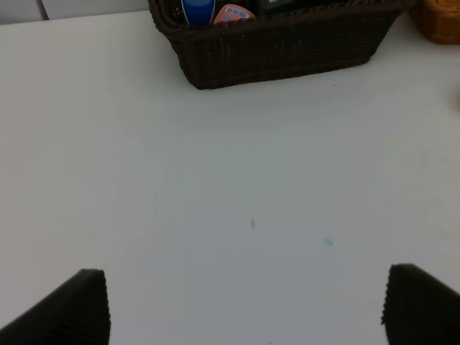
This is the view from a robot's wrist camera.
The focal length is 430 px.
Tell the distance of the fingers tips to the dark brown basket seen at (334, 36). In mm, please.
About 395 mm.
